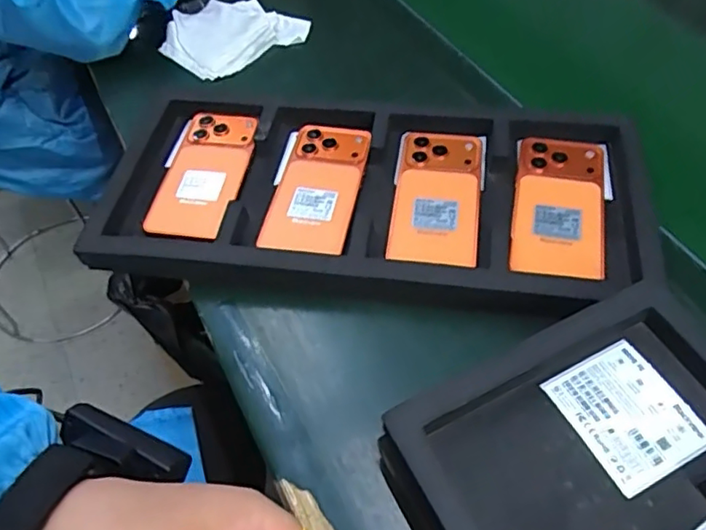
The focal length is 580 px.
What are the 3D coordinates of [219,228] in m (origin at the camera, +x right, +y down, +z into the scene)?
(-0.118, -0.033, 0.510)

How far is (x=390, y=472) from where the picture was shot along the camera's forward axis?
0.374 m

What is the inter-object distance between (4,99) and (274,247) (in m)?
0.625

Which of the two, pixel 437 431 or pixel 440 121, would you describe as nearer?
pixel 437 431

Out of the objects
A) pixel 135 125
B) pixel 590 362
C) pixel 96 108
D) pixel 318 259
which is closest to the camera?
pixel 590 362

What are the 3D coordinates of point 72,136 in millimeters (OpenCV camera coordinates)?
(-449, -205, 920)

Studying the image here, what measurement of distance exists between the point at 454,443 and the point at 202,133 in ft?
1.312

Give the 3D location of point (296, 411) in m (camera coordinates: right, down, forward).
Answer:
(-0.043, 0.111, 0.435)

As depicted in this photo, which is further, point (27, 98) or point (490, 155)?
point (27, 98)

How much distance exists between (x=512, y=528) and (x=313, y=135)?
40.0 cm

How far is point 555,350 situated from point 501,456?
79 millimetres

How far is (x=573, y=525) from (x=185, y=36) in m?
0.683

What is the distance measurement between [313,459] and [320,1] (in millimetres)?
595

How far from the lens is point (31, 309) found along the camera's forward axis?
1.398 m

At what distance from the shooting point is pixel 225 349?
0.462m

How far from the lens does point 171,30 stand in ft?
2.279

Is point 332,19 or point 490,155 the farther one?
point 332,19

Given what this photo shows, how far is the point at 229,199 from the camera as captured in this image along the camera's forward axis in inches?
20.96

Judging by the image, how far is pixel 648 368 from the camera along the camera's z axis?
0.390m

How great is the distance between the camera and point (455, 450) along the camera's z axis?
0.363m

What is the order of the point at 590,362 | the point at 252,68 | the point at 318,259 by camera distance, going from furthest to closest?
the point at 252,68 → the point at 318,259 → the point at 590,362

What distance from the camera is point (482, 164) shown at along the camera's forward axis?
55.0 cm

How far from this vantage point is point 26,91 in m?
0.884
